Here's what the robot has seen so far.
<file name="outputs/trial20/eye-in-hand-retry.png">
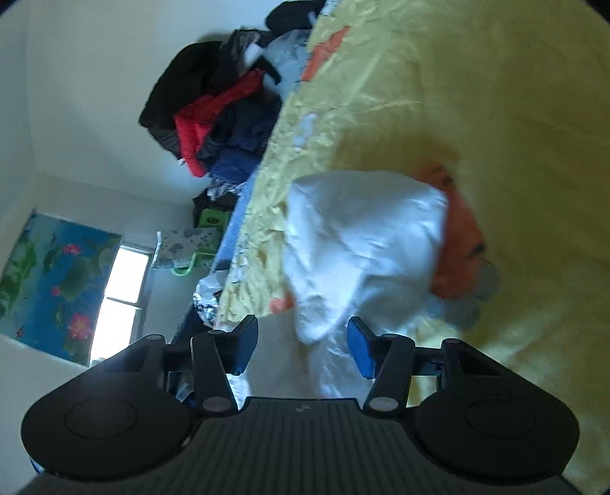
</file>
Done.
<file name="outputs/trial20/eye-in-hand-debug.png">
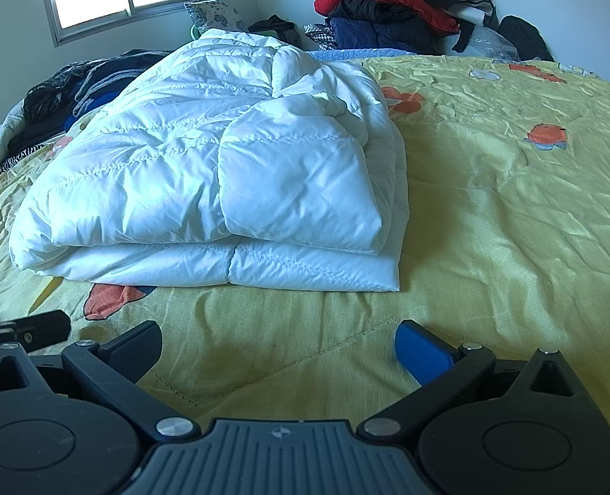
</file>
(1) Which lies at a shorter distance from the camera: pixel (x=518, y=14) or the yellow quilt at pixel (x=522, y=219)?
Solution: The yellow quilt at pixel (x=522, y=219).
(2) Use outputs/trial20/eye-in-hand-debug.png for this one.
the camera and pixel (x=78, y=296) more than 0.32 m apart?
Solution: No.
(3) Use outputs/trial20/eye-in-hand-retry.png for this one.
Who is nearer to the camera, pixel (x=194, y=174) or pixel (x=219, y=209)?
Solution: Pixel (x=194, y=174).
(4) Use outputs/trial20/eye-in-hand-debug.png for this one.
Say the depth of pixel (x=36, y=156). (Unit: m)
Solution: 0.45 m.
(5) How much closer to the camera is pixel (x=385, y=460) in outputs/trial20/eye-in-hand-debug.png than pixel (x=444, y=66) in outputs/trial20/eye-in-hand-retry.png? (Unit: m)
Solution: 0.08 m.
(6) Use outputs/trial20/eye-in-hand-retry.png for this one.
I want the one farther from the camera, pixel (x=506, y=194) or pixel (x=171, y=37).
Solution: Pixel (x=171, y=37).
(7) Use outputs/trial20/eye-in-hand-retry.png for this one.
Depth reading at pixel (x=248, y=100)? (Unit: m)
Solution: 1.25 m.
